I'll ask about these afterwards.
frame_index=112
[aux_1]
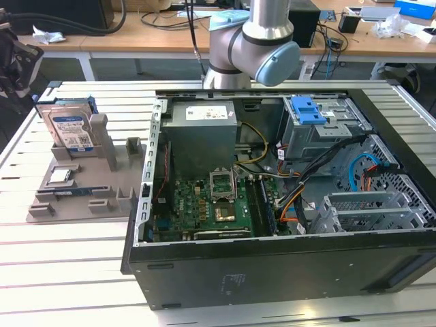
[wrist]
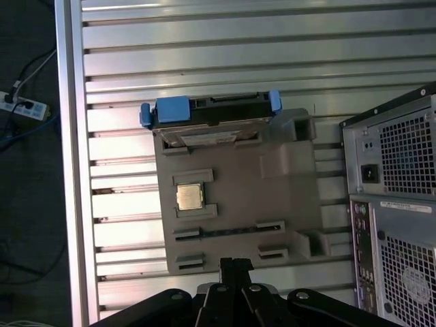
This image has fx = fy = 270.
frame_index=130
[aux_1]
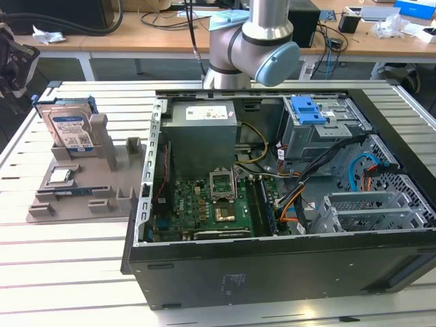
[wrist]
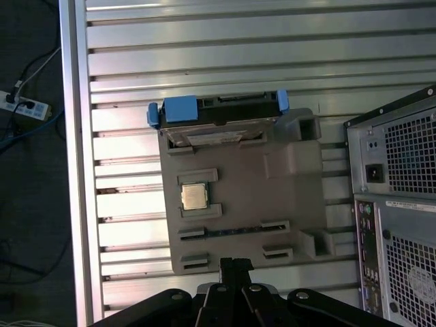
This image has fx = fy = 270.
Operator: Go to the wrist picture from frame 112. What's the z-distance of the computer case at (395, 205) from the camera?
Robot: approximately 27.7 cm
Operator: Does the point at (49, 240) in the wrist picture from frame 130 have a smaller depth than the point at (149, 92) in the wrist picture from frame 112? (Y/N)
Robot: N
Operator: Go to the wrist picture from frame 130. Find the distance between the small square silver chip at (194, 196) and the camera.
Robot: approximately 35.5 cm
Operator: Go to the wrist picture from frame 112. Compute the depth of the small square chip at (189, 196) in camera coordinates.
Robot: approximately 35.5 cm
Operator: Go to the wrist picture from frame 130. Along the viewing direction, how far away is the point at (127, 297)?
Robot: approximately 36.9 cm
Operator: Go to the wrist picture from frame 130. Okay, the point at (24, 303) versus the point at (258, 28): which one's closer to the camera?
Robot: the point at (258, 28)
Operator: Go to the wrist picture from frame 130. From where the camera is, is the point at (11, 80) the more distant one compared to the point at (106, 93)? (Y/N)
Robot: Y
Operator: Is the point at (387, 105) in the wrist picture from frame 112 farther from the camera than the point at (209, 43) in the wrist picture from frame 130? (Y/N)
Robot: N
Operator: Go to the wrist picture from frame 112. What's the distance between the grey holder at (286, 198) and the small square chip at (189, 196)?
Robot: approximately 13.2 cm
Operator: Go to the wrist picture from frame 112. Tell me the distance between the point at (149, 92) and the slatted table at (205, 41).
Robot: approximately 10.8 cm
